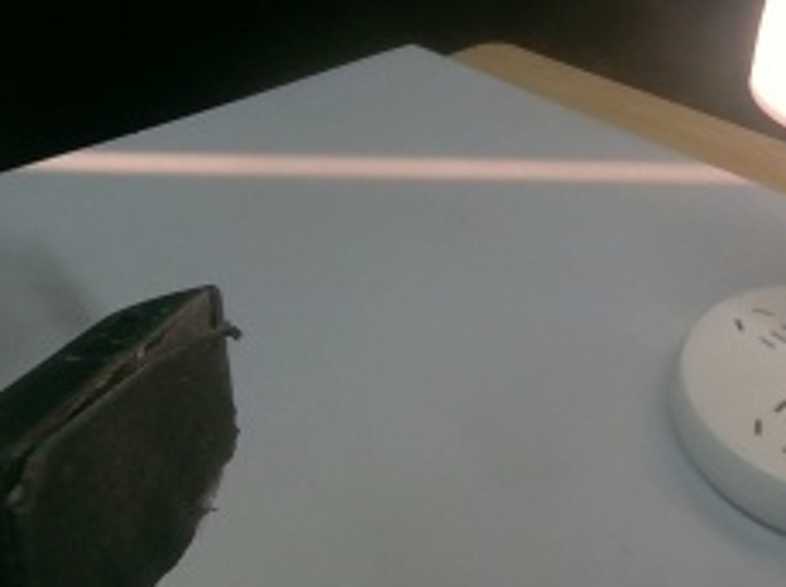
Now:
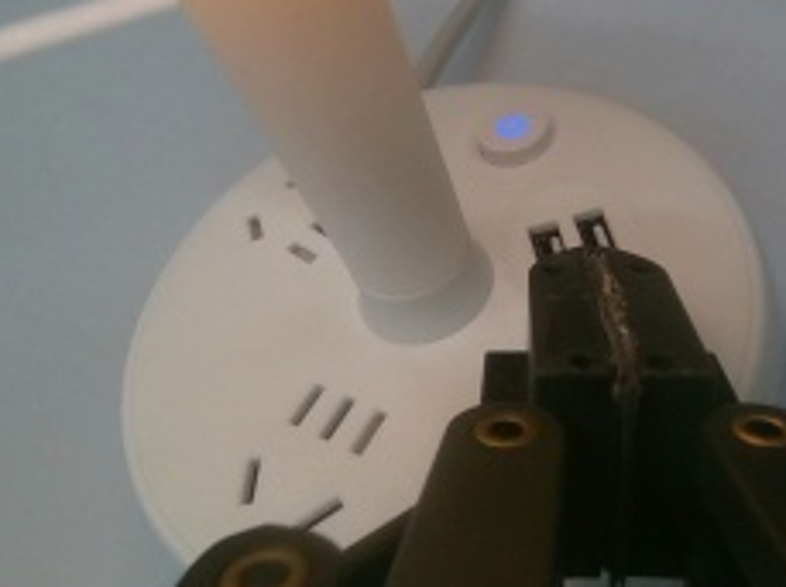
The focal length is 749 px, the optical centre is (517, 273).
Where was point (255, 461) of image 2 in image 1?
[759, 420]
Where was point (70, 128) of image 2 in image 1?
[561, 233]
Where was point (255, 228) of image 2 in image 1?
[738, 324]
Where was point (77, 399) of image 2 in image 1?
[594, 377]
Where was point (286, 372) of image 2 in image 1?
[767, 390]
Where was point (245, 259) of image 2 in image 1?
[735, 336]
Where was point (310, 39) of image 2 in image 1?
out of view
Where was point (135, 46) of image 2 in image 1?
[594, 197]
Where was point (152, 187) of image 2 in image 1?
[621, 282]
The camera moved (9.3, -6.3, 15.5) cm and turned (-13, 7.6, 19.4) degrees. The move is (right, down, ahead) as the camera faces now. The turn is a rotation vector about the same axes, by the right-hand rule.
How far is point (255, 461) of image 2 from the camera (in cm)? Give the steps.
In image 1: (759, 420)
Lens distortion: small
Without the rotation = (759, 420) rotated by (13, -7.6, -19.4) degrees = (659, 181)
Parallax in x = 659 - 255 = 404 px
Pixels from centre = 659 - 517 = 142 px
Depth = (focal length * move right - pixels from centre * move ahead) / parallax = (749 * 9.3 - 142 * 15.5) / 404 = (6965.7 - 2201) / 404 = 4764.7 / 404 = 11.8 cm
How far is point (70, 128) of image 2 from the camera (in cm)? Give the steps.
In image 1: (561, 233)
Lens distortion: small
Without the rotation = (561, 233) rotated by (13, -7.6, -19.4) degrees = (417, 64)
Parallax in x = 417 - 70 = 347 px
Pixels from centre = 417 - 517 = -100 px
Depth = (focal length * move right - pixels from centre * move ahead) / parallax = (749 * 9.3 - (-100) * 15.5) / 347 = (6965.7 - (-1550)) / 347 = 8515.7 / 347 = 24.5 cm
